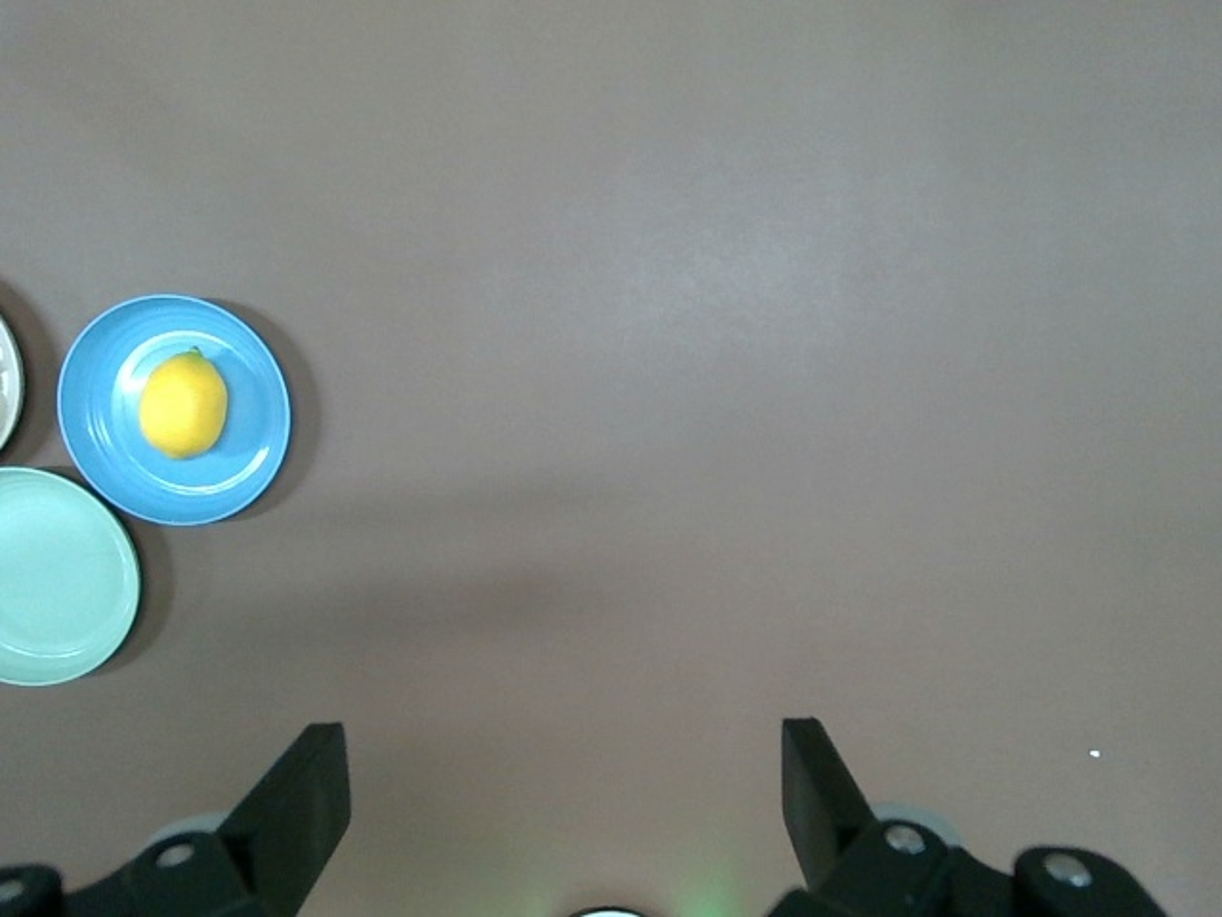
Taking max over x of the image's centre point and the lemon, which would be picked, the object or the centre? The centre.
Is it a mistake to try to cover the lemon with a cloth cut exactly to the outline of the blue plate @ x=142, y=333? No.
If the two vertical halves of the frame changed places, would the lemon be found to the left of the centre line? No.
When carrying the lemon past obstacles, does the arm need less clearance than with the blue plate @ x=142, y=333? Yes.
